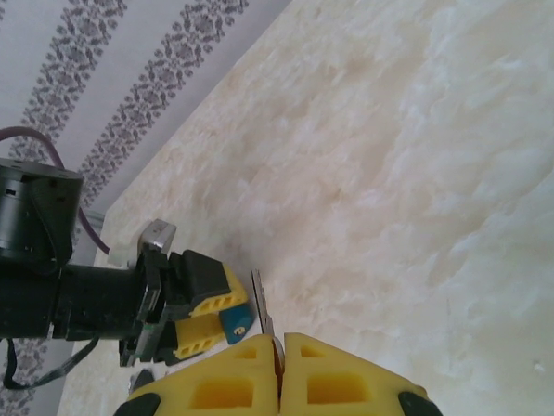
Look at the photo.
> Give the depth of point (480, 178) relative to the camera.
21.9 cm
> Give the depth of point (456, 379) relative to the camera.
18.9 cm
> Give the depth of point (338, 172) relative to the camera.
31.6 cm
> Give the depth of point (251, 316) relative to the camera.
32.7 cm
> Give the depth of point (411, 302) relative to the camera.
22.4 cm
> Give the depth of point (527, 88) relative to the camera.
21.6 cm
